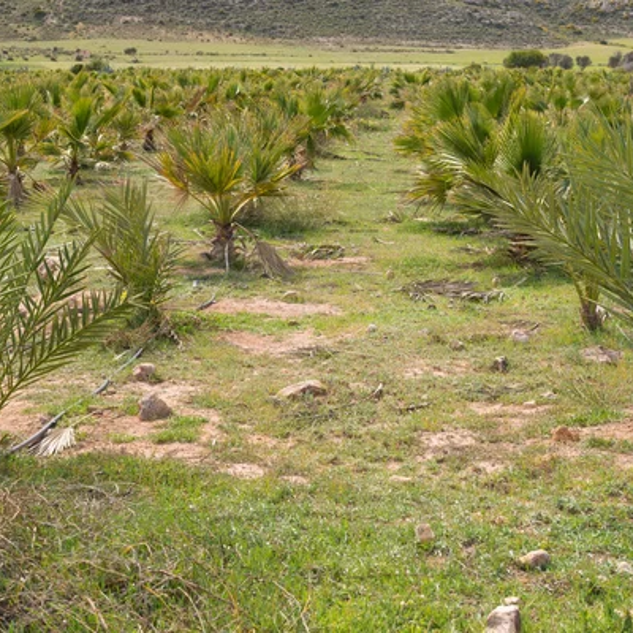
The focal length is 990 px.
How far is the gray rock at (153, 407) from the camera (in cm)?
623.0
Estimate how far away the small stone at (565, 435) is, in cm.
584.8
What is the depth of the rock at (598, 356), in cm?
756.6
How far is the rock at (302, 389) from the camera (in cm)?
660.9
